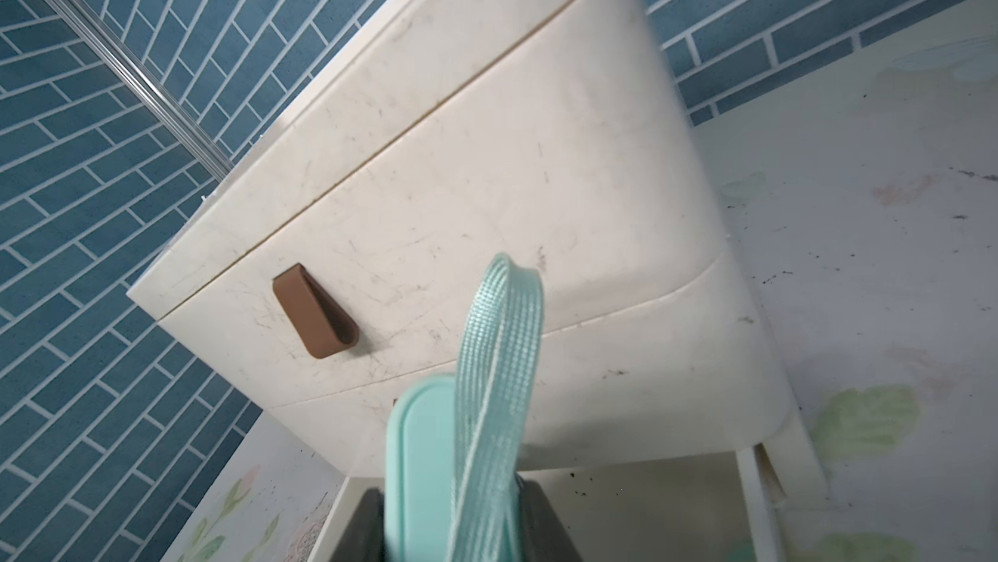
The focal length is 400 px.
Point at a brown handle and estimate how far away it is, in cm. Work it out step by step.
Pixel: (326, 328)
Edges: (290, 268), (340, 351)
Size in the image = sqrt((340 - 290)**2 + (351 - 268)**2) = 97 px
Actual size ~ 3.6 cm
Depth = focal length * actual size / size in the image = 400 * 3.6 / 97 = 14.8 cm
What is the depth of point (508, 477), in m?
0.070
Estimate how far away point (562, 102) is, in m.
0.097
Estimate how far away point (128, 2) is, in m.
0.677
